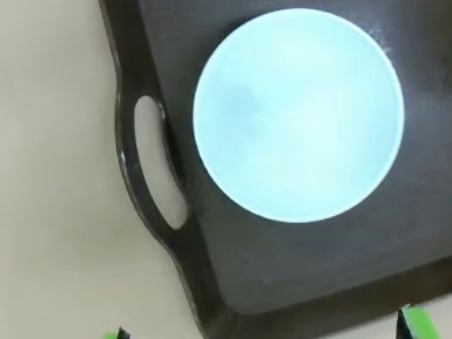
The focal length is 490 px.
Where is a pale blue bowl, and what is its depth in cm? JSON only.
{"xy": [297, 97], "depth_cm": 27.4}
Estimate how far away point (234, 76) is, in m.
0.26
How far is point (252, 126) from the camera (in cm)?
27.1
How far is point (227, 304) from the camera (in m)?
0.33
